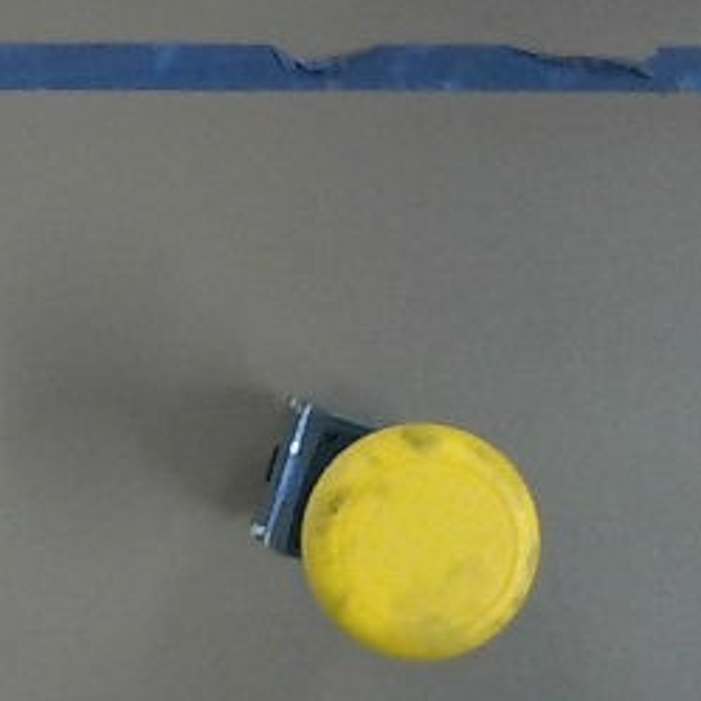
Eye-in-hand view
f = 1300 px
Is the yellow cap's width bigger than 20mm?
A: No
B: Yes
B: Yes
